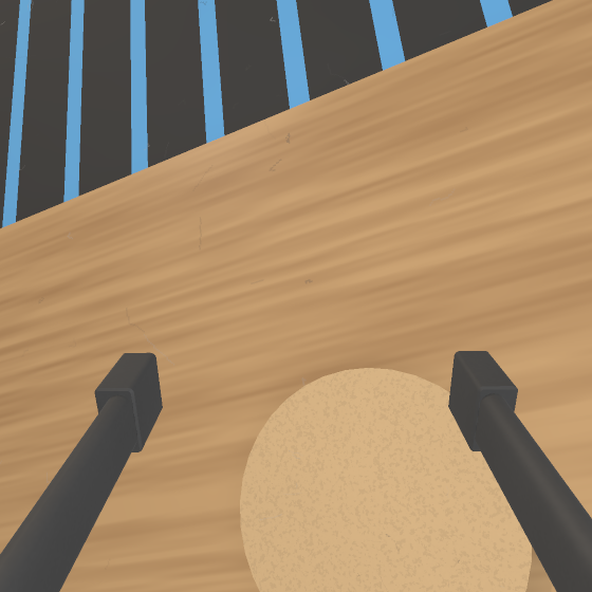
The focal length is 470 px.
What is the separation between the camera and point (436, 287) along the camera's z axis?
161 mm

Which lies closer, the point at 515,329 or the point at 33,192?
the point at 515,329

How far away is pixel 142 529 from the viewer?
17.7 centimetres

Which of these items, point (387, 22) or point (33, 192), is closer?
point (387, 22)

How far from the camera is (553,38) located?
168 millimetres

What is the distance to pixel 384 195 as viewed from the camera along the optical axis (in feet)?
0.58

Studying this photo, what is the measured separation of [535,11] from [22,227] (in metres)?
0.25

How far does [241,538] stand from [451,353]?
0.317ft

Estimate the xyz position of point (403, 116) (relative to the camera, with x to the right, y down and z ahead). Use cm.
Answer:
(4.1, -6.9, 18.1)

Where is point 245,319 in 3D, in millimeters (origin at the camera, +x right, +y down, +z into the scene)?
(-20, 9, 183)

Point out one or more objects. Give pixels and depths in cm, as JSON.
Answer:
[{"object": "coaster", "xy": [375, 495], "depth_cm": 14.9}]

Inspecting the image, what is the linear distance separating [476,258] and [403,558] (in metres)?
0.10

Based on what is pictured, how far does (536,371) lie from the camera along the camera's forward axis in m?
0.14

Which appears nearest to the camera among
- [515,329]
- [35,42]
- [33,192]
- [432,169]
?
[515,329]

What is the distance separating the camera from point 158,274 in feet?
0.67

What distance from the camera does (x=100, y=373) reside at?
20.1 centimetres

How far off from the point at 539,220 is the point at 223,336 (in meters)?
0.12

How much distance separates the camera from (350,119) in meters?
0.19
